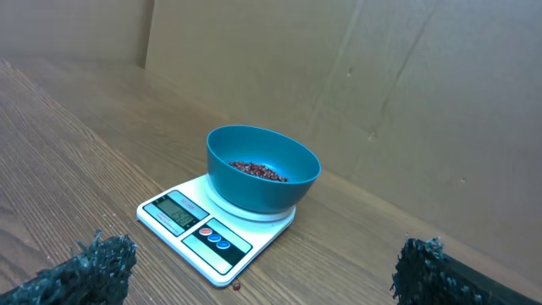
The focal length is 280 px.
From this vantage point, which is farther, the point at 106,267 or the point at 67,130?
the point at 67,130

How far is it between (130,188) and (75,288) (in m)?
0.36

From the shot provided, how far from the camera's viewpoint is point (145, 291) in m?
0.27

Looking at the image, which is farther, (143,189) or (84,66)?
(84,66)

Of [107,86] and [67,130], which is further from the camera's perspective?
[107,86]

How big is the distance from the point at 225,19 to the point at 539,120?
72.3 centimetres

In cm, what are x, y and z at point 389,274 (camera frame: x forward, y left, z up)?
(39.3, -17.5, -17.7)

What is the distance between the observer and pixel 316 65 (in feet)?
2.11

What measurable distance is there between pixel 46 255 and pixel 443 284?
33.9cm

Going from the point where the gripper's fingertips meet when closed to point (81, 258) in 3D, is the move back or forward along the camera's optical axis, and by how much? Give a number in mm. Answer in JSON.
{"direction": "back", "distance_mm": 23}

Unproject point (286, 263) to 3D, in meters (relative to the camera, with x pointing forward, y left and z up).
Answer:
(0.354, -0.023, -0.144)

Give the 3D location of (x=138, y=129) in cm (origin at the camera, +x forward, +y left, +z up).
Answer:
(56.9, 27.1, 4.6)

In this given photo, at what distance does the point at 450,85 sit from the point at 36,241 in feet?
2.15

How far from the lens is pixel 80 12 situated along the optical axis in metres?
0.82

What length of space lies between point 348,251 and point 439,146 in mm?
292

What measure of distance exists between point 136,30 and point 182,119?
0.51m

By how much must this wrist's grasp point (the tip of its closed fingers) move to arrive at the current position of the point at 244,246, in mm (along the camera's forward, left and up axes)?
(236, 29, -80)

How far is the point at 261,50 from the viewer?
0.72 m

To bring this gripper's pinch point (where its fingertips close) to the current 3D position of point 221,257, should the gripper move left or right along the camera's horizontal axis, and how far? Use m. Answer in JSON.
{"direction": "left", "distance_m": 0.053}

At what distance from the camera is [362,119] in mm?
605

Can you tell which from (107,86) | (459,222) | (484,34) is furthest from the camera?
(107,86)

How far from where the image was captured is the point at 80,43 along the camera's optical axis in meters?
0.86

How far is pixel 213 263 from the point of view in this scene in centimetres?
30.0

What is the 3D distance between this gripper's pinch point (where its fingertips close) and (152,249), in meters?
0.27

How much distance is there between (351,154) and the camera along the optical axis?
2.075 feet

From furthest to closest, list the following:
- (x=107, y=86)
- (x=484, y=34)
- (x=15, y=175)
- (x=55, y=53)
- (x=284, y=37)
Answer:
(x=55, y=53)
(x=107, y=86)
(x=284, y=37)
(x=484, y=34)
(x=15, y=175)

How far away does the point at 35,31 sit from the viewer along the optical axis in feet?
2.49
